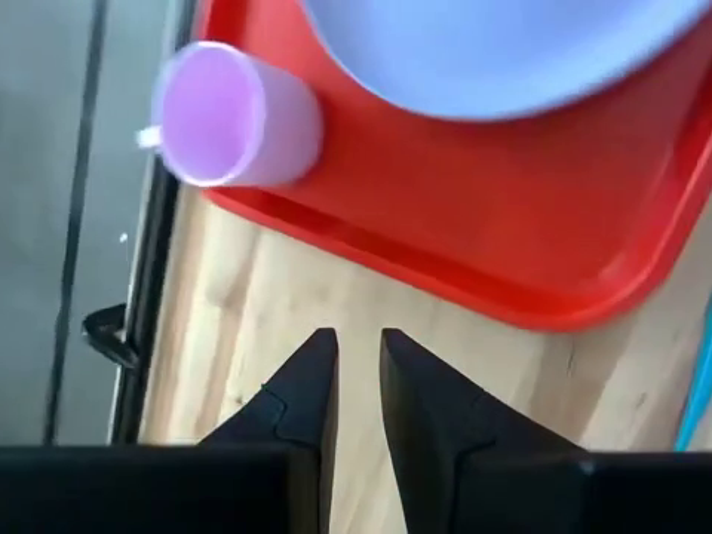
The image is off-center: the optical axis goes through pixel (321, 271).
Suppose the camera sits at the origin with axes x right, y down, z forward. Where, in cm, is the handle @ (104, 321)?
(-21.7, 4.9, 48.3)

